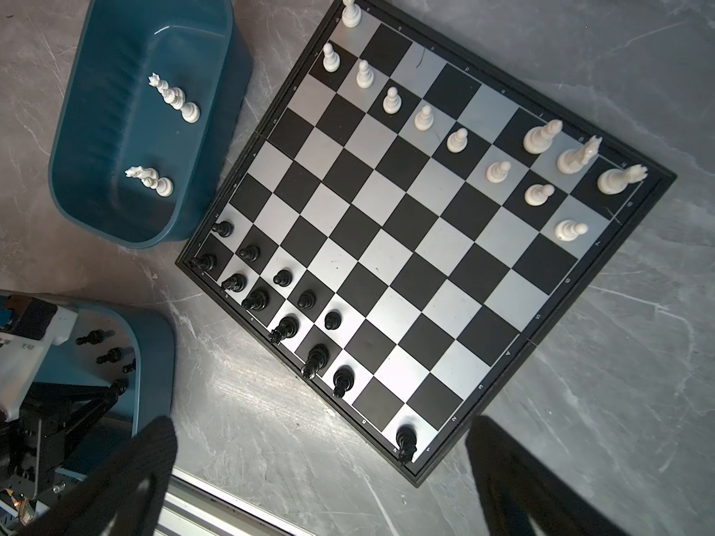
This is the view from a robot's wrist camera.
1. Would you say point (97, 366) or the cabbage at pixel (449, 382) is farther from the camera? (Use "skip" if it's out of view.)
skip
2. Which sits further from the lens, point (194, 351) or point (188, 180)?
I'd go with point (194, 351).
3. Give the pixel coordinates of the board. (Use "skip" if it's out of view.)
(389, 232)
